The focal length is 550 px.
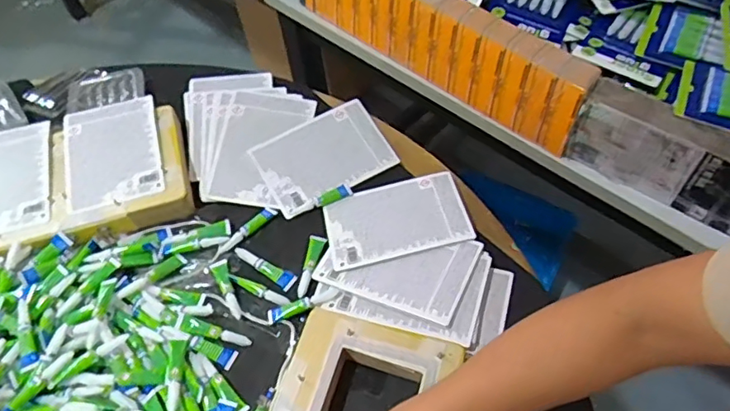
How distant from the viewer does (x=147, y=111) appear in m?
0.767

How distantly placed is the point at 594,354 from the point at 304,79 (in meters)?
0.818

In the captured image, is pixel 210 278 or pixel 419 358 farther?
pixel 210 278

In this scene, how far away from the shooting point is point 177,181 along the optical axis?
0.701 metres

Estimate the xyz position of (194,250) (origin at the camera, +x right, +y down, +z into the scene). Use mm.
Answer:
(-204, 55, 676)

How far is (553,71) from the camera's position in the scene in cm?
66.6

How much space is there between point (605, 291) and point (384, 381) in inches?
10.62

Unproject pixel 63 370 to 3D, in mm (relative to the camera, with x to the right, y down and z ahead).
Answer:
(-302, 166, 568)

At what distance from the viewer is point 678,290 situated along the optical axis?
357 millimetres

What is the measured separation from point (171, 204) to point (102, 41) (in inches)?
73.30

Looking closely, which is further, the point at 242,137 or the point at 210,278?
the point at 242,137

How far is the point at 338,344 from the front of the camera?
0.564 m

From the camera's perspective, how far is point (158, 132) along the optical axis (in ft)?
2.465

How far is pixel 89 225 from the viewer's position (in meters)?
0.672

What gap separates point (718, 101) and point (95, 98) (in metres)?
0.818

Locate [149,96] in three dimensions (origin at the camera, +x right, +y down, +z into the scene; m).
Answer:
(-0.297, -0.149, 0.786)

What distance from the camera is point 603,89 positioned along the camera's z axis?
2.112ft

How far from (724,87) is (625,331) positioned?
1.334 ft

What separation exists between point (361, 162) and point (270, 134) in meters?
0.127

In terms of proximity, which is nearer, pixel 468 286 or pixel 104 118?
pixel 468 286

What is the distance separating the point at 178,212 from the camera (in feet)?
2.305

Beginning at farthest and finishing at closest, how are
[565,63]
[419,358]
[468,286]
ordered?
[565,63] > [468,286] > [419,358]

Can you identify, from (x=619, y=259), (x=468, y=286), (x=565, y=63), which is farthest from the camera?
(x=619, y=259)
